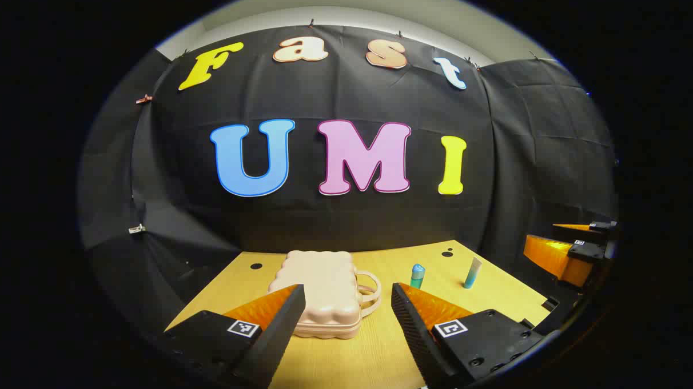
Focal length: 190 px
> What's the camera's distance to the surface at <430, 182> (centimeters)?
73.7 centimetres.
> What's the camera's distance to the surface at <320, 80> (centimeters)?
60.7 centimetres.
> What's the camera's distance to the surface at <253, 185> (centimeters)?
63.8 centimetres.
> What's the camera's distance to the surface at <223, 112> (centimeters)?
57.7 centimetres.
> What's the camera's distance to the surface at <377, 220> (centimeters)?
75.0 centimetres.
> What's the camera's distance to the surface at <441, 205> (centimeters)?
76.5 centimetres.
